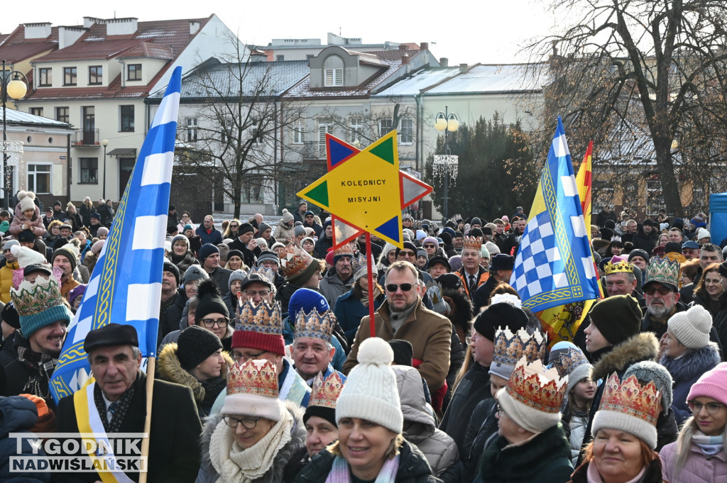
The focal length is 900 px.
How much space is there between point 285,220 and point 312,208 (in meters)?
26.8

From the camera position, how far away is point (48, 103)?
2459 inches

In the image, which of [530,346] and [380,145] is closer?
[530,346]

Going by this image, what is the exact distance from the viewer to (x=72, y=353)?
4.65 meters

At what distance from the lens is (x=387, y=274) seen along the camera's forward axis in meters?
6.68

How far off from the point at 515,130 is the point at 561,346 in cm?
2526

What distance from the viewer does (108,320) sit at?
183 inches

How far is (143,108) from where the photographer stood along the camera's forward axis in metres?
60.1

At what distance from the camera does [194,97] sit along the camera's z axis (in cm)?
5625

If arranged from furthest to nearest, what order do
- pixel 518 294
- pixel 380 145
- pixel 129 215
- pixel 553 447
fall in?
pixel 518 294 > pixel 380 145 > pixel 129 215 > pixel 553 447

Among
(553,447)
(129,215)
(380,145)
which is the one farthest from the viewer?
(380,145)

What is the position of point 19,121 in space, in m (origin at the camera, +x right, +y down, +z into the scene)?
(-18.09, -6.31, 47.50)

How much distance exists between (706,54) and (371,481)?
76.1 ft

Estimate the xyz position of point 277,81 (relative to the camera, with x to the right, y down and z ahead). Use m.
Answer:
(-5.59, -10.49, 59.06)

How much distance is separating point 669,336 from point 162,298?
5100 mm

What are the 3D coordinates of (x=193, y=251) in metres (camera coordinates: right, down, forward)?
(-3.21, 0.19, 17.03)

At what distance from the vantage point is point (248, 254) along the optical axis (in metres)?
14.4

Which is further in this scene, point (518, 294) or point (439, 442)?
point (518, 294)

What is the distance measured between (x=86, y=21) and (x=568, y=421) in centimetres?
6764

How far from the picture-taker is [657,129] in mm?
24859

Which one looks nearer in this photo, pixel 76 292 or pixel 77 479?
pixel 77 479

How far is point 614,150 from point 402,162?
29.0 meters

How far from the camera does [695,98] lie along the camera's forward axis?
25609 millimetres
